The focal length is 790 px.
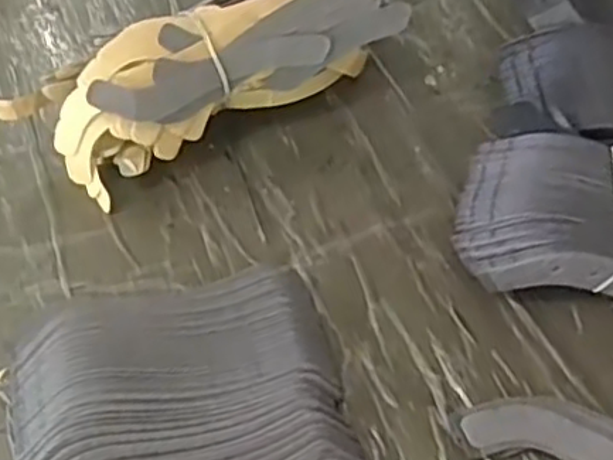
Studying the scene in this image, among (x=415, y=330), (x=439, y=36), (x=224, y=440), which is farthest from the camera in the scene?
(x=439, y=36)

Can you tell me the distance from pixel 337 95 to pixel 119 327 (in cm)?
23.1

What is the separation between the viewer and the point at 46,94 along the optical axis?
469 mm

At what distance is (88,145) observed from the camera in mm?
472

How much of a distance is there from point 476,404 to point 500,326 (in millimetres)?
51

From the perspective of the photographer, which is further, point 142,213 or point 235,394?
point 142,213

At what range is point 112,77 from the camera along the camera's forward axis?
45.9 centimetres

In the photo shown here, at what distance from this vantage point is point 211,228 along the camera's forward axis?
48.4 cm

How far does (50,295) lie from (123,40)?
0.159 metres

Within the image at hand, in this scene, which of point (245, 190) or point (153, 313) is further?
point (245, 190)

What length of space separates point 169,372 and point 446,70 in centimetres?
29.8

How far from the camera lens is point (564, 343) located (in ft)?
1.490

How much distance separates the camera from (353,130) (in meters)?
0.534

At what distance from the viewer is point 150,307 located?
43.3cm

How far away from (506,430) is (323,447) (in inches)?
3.64

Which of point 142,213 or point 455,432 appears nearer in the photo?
point 455,432

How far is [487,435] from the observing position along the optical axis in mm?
411

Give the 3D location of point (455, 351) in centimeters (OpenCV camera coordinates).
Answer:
(7.9, 6.6, 44.6)

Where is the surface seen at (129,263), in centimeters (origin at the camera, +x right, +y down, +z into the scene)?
(-10.6, 2.0, 46.5)

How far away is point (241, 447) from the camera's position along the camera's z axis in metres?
0.390

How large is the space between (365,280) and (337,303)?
23 mm

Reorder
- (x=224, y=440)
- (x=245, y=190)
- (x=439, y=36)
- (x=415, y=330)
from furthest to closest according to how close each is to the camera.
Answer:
(x=439, y=36) → (x=245, y=190) → (x=415, y=330) → (x=224, y=440)

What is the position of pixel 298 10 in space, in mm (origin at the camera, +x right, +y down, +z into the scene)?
(-6, -134, 494)
